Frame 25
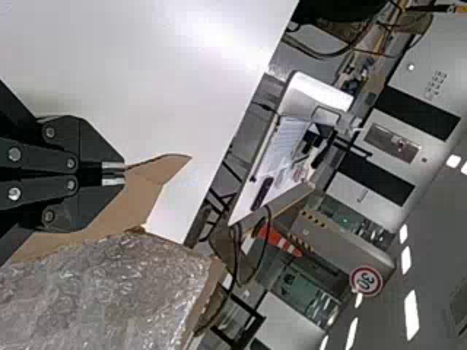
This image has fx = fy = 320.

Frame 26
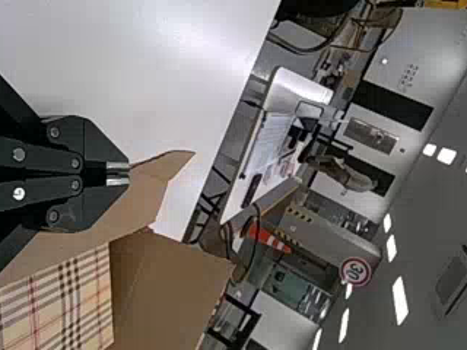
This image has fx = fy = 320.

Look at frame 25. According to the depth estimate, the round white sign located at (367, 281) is 4.5 meters from the camera.
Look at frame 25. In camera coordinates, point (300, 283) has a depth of 10.7 meters.
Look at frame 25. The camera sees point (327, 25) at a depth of 1.2 meters.
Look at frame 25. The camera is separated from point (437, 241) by 5.6 meters.
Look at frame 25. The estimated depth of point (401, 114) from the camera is 9.4 meters.
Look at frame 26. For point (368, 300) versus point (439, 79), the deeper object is point (439, 79).
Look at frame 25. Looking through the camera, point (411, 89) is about 9.2 meters away.
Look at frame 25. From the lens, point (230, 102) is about 0.5 meters away.
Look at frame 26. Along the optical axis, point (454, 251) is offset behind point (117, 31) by 3.7 meters.
